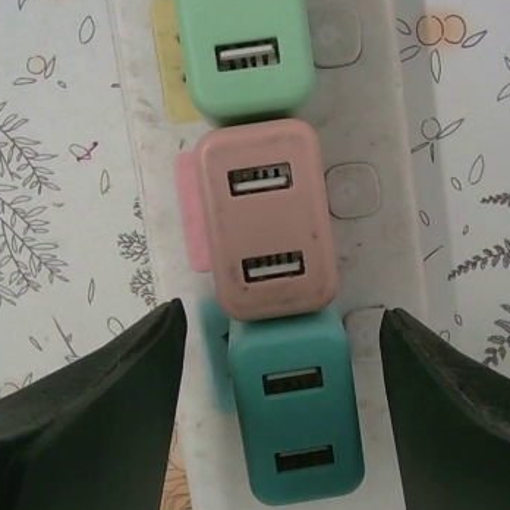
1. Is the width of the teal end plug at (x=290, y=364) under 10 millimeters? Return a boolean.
False
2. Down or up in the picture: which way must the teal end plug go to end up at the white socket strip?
Up
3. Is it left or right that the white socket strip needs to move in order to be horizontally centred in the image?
Left
